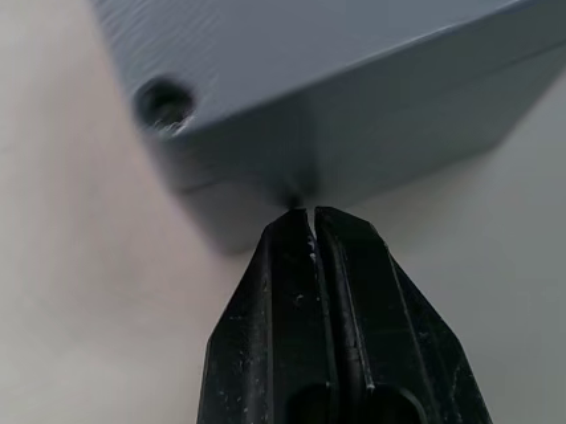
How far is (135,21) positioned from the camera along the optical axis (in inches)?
2.60

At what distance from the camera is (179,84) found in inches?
2.47

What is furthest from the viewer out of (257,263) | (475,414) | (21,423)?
(21,423)

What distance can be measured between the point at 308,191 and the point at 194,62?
3.3cm

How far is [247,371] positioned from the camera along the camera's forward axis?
0.061m

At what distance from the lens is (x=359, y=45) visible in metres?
0.062

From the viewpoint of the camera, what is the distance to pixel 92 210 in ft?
0.370

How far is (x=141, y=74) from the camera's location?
62 mm

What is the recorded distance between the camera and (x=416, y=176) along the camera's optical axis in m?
0.111

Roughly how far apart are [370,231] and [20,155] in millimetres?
83

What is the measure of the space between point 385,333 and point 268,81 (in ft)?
0.109

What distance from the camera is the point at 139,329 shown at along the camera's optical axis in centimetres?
10.5

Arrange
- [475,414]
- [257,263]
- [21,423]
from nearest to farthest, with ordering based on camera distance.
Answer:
[475,414] < [257,263] < [21,423]

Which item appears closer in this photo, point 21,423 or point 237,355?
point 237,355

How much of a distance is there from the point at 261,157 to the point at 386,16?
24 mm

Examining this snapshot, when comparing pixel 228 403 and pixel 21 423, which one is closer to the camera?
pixel 228 403

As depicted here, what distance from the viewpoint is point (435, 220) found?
0.361 ft

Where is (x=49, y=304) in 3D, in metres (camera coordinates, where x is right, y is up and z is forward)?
(-0.049, -0.019, 0.107)

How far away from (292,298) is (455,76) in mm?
39

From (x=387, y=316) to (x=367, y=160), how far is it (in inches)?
1.17

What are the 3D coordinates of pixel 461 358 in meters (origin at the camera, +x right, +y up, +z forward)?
(0.021, -0.017, 0.063)

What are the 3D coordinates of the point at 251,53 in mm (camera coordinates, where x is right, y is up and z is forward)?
(-4, 20, 64)

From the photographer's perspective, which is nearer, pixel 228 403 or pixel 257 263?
pixel 228 403
